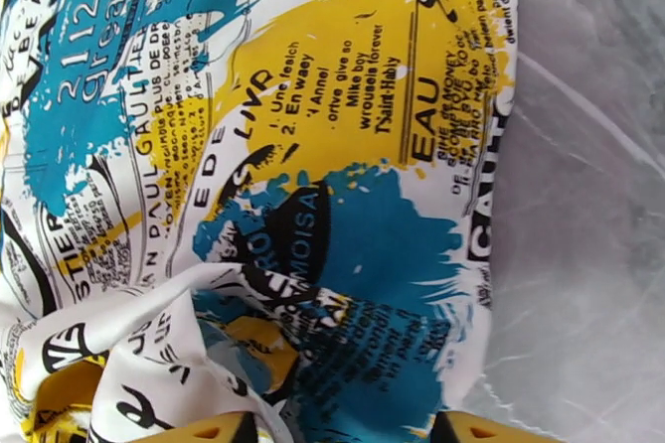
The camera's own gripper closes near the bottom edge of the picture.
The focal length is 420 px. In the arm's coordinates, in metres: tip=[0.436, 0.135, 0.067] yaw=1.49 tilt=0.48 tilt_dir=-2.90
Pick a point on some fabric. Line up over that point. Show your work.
Fabric: pixel (219, 135)
Where the gripper would land: (374, 356)
Gap right in the image ≈ -0.056 m
Gap up in the image ≈ 0.080 m
Image right, in the arm's axes = (cos(yaw), sin(yaw)) = (cos(1.49), sin(1.49)) = (0.081, 0.997)
Image up, in the arm's axes = (-sin(yaw), cos(yaw)) = (-0.997, 0.081)
Move = gap right × image right + gap up × image up = -0.056 × (0.081, 0.997) + 0.080 × (-0.997, 0.081) = (-0.084, -0.049) m
Target = tip + move = (0.436, 0.135) + (-0.084, -0.049) = (0.352, 0.086) m
Distance to move = √((-0.084)² + (-0.049)²) = 0.097 m
Lined up already (within 0.02 m)? 0.097 ≥ 0.02, so no
